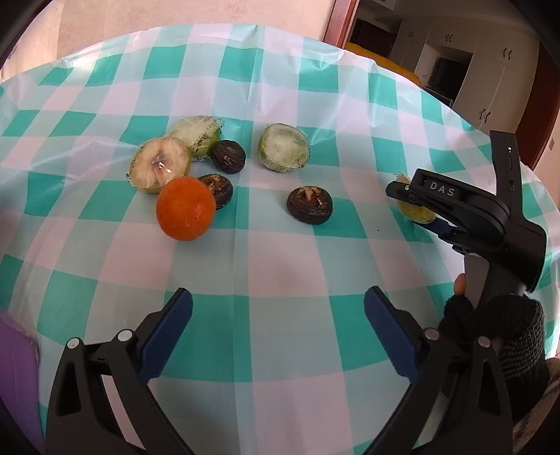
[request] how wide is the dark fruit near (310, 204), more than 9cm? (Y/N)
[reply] N
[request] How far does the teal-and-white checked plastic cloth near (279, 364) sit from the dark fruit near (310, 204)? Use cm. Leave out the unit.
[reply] 12.9
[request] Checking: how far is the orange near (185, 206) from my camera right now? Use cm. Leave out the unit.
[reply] 13.0
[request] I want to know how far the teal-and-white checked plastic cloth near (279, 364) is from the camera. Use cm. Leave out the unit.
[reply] 11.1
